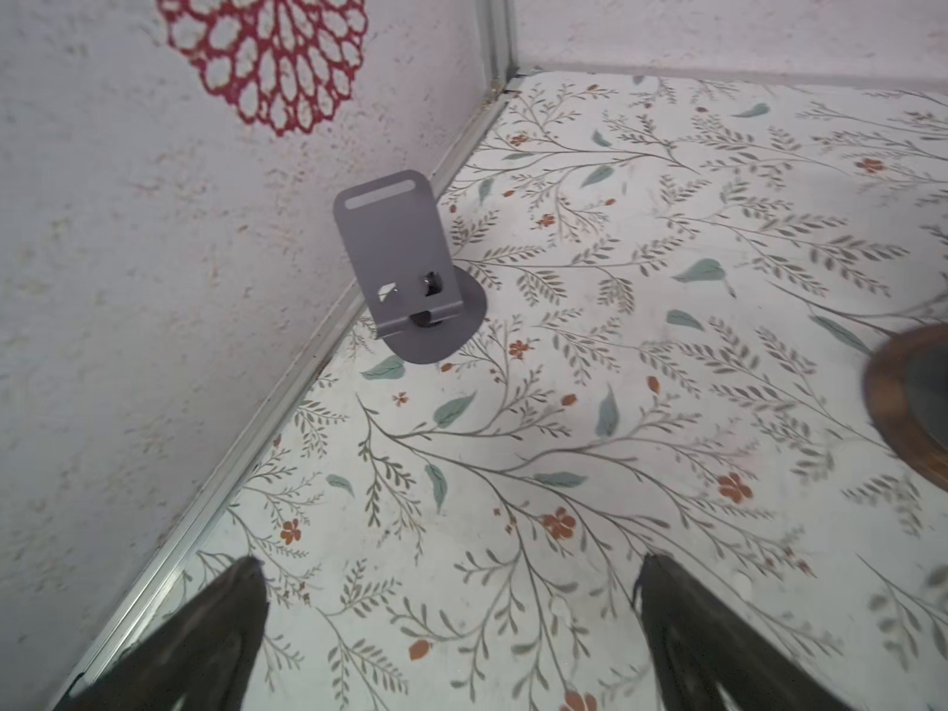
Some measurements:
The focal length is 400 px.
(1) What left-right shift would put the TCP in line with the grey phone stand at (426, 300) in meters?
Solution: left: 0.017
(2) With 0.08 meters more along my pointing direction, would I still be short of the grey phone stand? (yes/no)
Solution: Yes
